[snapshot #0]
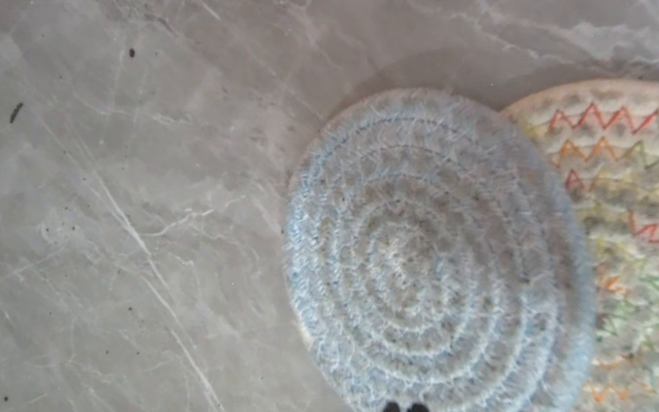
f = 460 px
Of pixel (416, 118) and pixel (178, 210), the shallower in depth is pixel (416, 118).
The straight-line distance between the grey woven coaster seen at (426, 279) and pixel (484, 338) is 2.4 cm.
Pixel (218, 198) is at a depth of 18.8 cm.
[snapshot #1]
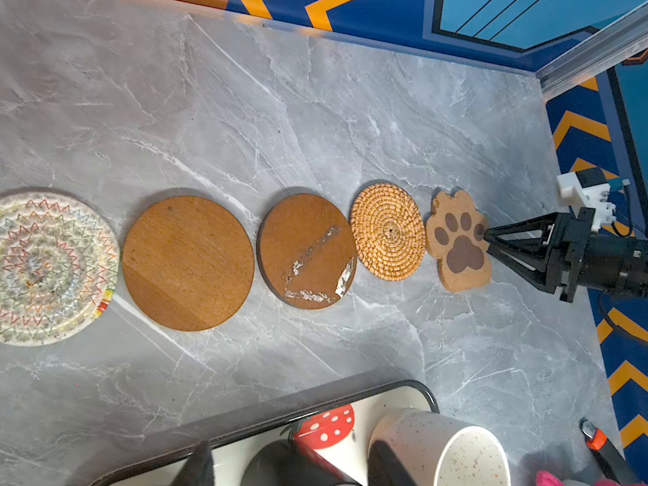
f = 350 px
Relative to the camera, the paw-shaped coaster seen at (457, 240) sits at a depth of 46.4 cm.
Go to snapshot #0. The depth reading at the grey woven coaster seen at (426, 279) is 14.4 cm.
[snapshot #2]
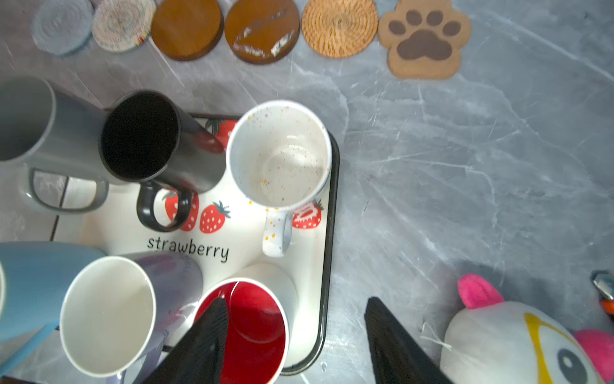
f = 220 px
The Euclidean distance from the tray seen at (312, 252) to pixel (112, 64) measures 40.1 cm.
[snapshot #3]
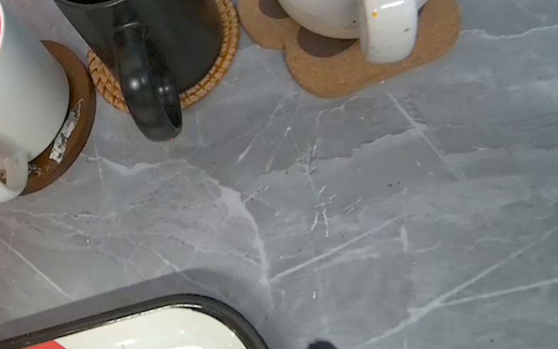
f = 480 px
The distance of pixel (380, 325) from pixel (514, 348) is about 4.9 cm.
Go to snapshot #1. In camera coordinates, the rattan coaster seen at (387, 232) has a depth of 41.2 cm.
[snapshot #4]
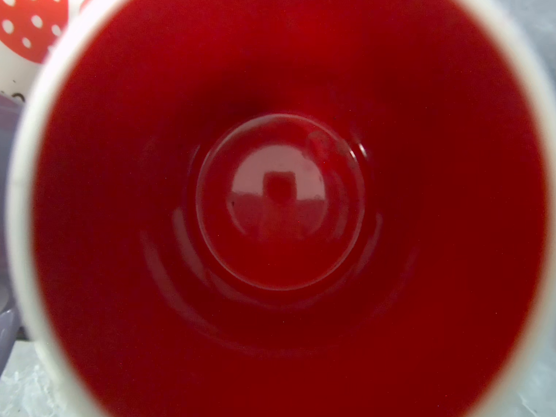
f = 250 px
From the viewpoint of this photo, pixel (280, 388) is 6.6 cm away.
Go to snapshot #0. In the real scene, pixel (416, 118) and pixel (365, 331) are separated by 7.2 cm, point to point.
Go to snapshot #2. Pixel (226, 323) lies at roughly 9.2 cm from the camera.
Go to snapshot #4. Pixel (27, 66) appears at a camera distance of 11.6 cm.
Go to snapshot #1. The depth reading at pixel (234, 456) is 28.3 cm.
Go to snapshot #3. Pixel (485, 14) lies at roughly 29.5 cm from the camera.
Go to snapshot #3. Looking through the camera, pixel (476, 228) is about 26.5 cm away.
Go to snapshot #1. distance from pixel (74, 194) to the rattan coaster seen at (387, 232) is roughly 30.8 cm
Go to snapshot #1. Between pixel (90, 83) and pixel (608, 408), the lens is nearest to pixel (90, 83).
